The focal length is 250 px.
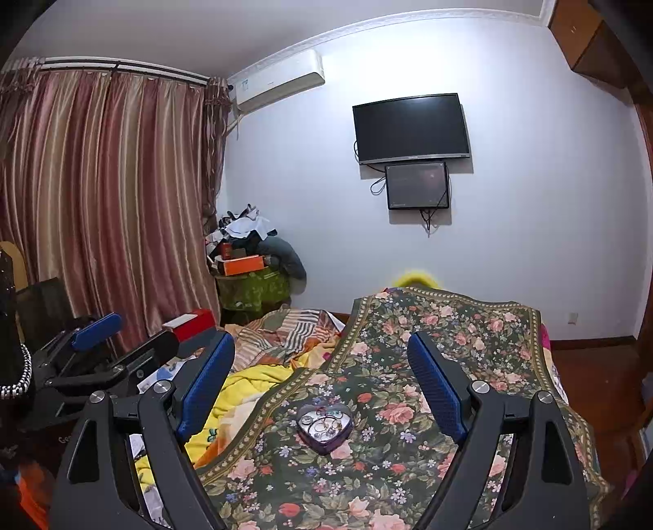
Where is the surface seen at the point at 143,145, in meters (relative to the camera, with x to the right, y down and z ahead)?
(-1.340, -0.951, 1.414)

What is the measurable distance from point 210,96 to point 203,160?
0.650m

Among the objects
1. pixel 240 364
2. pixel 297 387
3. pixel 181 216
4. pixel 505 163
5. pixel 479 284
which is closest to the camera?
pixel 297 387

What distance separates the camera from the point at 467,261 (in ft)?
4.537

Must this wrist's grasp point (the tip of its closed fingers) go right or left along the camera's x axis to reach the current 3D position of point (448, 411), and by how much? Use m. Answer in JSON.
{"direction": "right", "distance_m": 0.050}

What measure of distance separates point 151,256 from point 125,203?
439 mm

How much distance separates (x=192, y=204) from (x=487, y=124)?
2195 millimetres

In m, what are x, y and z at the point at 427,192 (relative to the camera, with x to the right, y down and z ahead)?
(0.642, -0.458, 1.346)

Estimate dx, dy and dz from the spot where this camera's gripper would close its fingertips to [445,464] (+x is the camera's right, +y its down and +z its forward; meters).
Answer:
(0.199, 0.270, 0.139)

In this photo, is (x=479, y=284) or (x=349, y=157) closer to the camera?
(x=479, y=284)

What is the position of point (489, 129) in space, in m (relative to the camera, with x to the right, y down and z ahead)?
(1.043, -0.861, 1.099)

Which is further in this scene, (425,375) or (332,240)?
(332,240)

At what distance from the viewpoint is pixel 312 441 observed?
1.138 ft

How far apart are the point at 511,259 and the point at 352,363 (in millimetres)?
1266

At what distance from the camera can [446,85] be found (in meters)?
1.142

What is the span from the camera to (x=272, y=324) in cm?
128.3

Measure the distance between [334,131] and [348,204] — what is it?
0.547m

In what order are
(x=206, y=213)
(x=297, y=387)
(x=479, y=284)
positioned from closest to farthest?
(x=297, y=387) → (x=479, y=284) → (x=206, y=213)

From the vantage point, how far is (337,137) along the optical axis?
1.604 meters

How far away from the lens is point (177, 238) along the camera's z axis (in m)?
1.702

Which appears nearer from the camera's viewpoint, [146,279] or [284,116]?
[146,279]

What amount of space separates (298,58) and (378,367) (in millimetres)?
2066

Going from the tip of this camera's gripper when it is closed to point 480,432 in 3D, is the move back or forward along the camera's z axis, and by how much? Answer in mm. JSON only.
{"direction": "back", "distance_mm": 74}

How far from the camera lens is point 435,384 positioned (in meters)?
0.093

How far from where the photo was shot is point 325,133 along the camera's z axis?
1637mm

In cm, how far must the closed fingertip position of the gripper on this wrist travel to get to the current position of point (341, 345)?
68.1

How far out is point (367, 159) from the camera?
1.489 m
